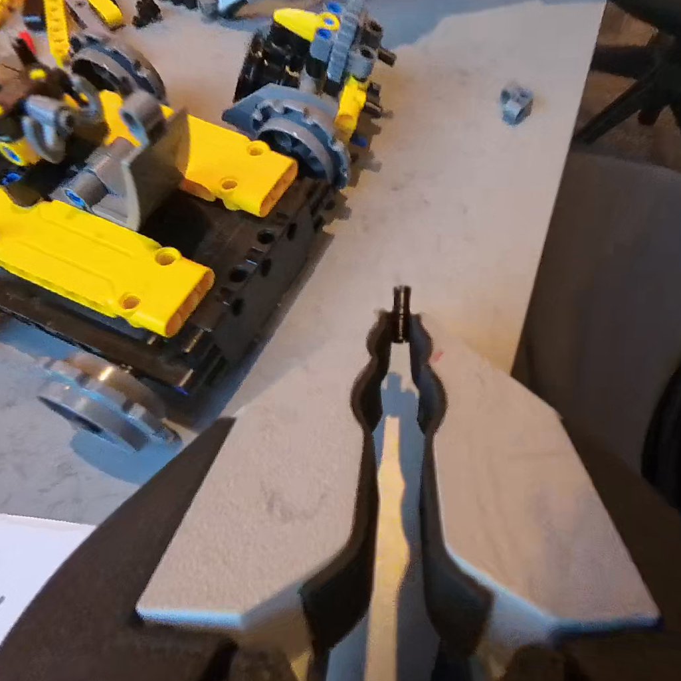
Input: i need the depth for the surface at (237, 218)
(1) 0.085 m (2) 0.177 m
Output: (2) 0.177 m
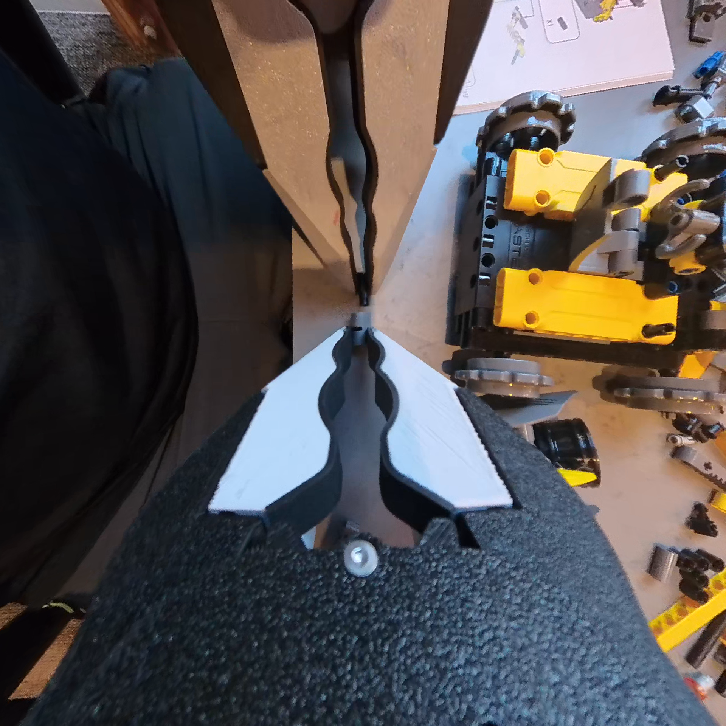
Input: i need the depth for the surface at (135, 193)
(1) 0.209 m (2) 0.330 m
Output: (1) 0.209 m
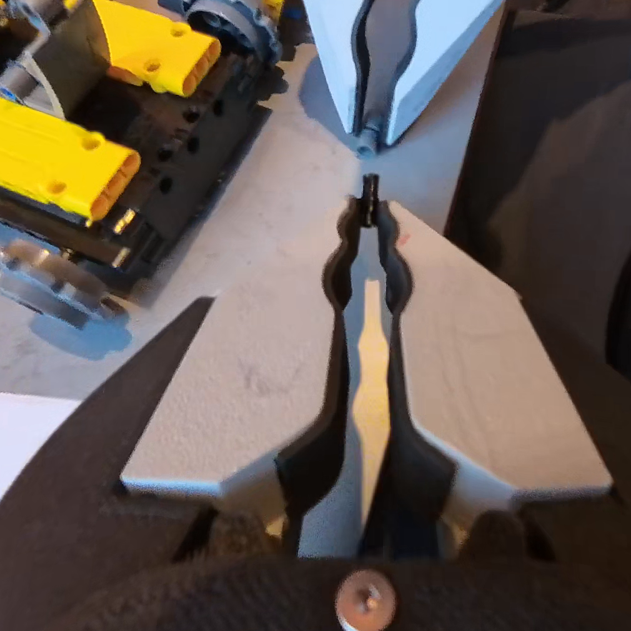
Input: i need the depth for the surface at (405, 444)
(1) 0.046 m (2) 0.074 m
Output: (2) 0.074 m
